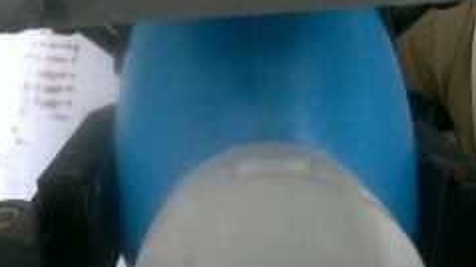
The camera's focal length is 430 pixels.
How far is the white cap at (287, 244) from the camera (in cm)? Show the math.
True span ≈ 3.6 cm
Opposite edges: (144, 244), (411, 244)
Apparent span = 411 - 144 = 267 px
Depth = focal length × true span / apparent span = 430 × 3.6 / 267 = 5.8 cm
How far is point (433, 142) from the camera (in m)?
0.085
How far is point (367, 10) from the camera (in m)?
0.082
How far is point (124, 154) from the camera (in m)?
0.081
